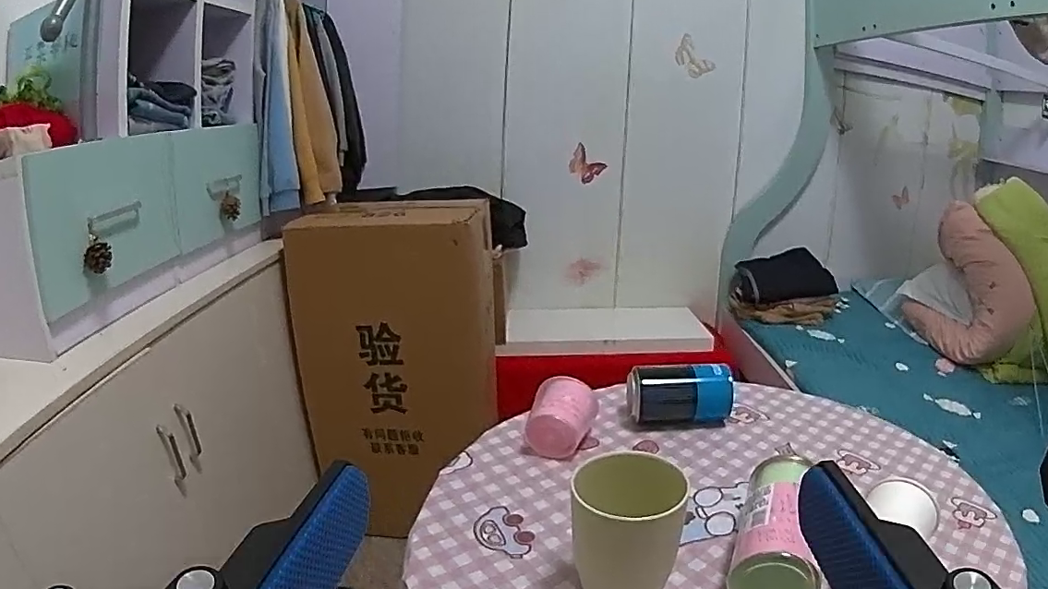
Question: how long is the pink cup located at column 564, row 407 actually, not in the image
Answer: 8.6 cm.

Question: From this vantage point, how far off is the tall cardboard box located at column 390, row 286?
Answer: 113.9 cm.

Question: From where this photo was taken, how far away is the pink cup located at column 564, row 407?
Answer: 55.7 cm.

